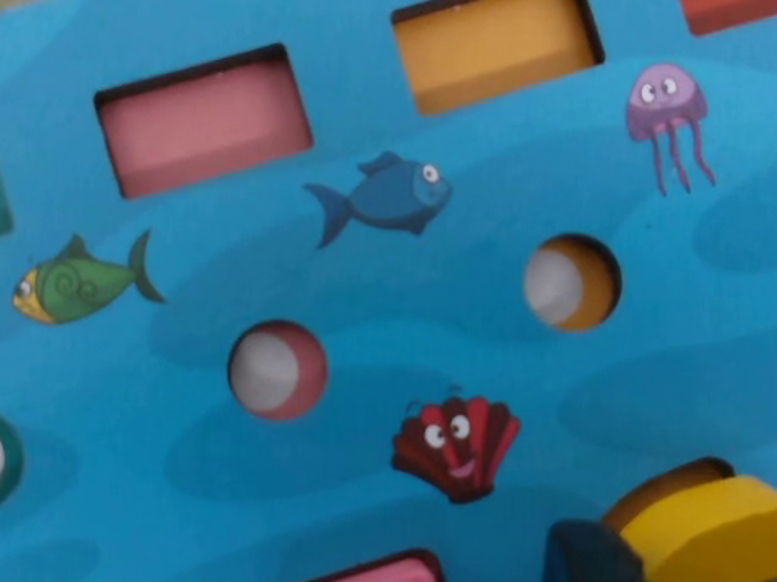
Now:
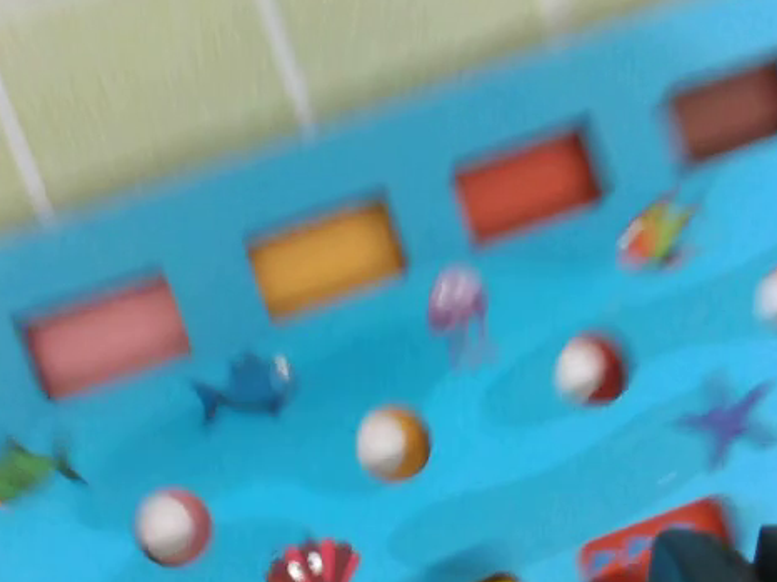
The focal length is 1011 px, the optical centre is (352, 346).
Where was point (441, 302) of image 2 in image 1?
[642, 107]
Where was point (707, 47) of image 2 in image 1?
out of view
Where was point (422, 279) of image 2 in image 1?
[619, 76]
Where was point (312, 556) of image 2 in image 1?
[458, 419]
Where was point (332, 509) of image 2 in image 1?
[486, 363]
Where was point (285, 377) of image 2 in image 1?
[435, 186]
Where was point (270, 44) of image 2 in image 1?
out of view
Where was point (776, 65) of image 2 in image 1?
out of view
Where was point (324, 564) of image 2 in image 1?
[472, 430]
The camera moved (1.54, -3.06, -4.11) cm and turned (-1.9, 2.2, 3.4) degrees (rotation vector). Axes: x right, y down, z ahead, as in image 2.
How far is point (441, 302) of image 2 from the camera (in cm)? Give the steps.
Same point in image 1: (642, 107)
Lens distortion: small
Corrected for the turn = (642, 107) rotated by (1.9, -2.2, -3.4) degrees = (587, 58)
Parallax in y = 58 - 302 = -244 px
Pixels from centre = 58 - 346 = -288 px
Depth = (focal length * move down - pixels from centre * move ahead) / parallax = (1011 * (-3.06) - (-288) * (-4.11)) / (-244) = (-3093.66 - 1183.68) / (-244) = -4277.34 / (-244) = 17.5 cm
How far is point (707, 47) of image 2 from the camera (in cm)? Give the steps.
Same point in image 1: out of view, so can't triangulate
Depth ≈ 18.3 cm
